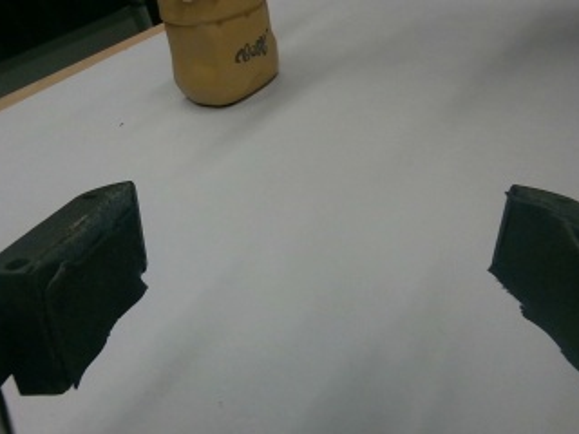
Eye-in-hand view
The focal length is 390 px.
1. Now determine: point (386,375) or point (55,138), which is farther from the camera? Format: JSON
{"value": "point (55,138)"}
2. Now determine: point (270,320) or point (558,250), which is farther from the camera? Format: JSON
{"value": "point (270,320)"}
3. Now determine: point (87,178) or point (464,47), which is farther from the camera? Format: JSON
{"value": "point (464,47)"}
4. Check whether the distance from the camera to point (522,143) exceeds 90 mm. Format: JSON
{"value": true}
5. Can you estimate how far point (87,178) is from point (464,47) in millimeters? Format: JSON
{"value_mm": 302}
